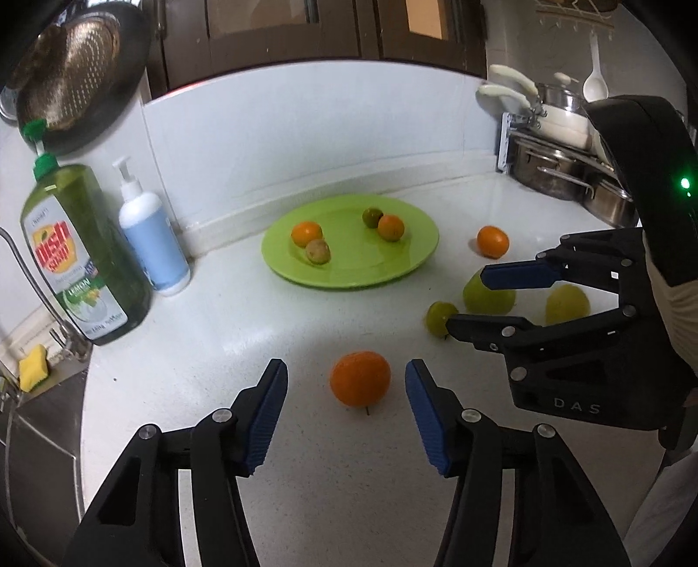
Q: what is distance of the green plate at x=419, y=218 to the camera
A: 34.4 centimeters.
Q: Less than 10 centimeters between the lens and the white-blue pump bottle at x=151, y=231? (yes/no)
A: no
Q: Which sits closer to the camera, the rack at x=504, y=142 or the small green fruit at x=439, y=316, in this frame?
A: Closer: the small green fruit
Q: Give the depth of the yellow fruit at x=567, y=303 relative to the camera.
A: Depth: 17.7 centimeters.
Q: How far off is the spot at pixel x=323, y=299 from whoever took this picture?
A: It's roughly 26.8 centimeters from the lens.
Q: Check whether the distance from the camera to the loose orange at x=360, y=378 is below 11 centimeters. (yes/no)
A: no
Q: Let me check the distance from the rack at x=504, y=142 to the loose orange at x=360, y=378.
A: About 66.7 centimeters.
